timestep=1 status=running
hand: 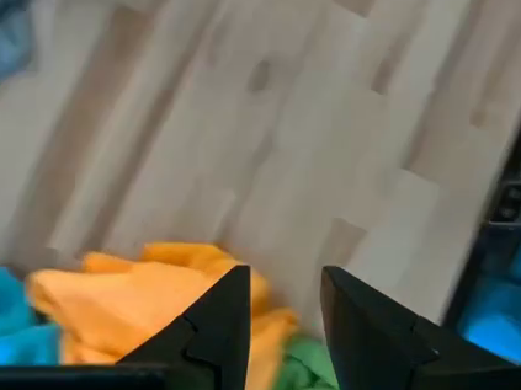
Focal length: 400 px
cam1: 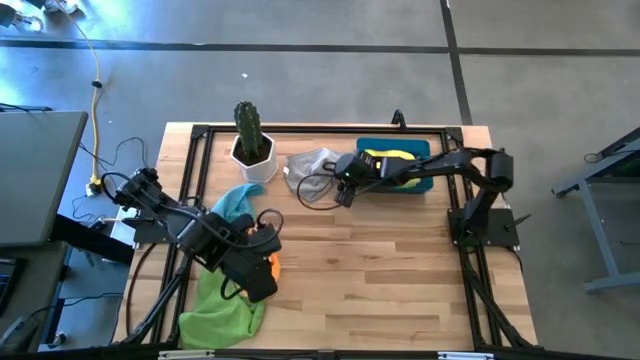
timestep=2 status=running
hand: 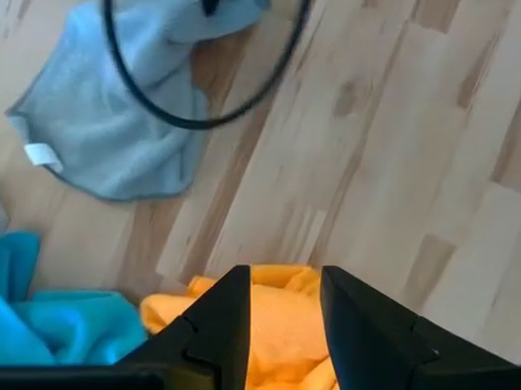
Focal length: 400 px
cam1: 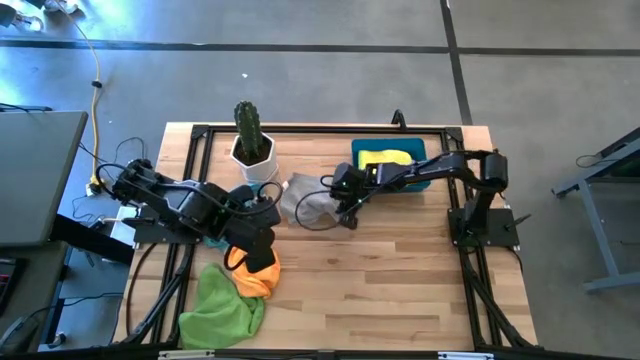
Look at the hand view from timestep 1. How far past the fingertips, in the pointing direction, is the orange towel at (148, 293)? 6.7 inches
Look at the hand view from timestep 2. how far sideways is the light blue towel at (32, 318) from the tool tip left 8.1 inches
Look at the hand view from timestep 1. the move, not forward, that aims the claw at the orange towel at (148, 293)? left 3.6 inches, then down 4.1 inches
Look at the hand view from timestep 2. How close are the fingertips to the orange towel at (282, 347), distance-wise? 9.4 inches
